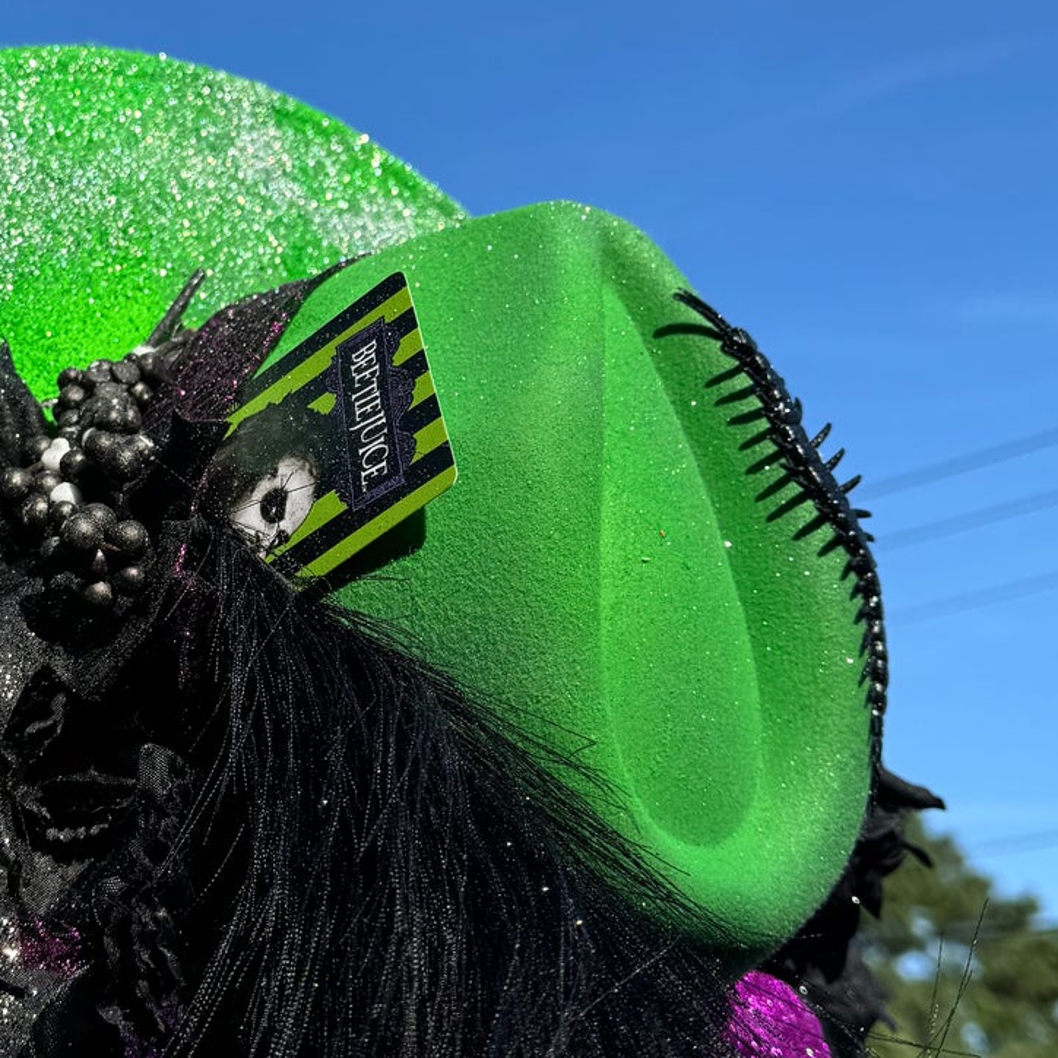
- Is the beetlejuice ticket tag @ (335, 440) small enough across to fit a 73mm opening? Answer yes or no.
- Yes
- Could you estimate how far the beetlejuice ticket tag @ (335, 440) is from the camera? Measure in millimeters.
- That's 571mm.
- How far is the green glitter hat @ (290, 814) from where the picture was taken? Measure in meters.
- The depth is 0.520m.
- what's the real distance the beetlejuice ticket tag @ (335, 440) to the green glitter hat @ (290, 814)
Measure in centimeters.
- My estimate is 9.3cm.
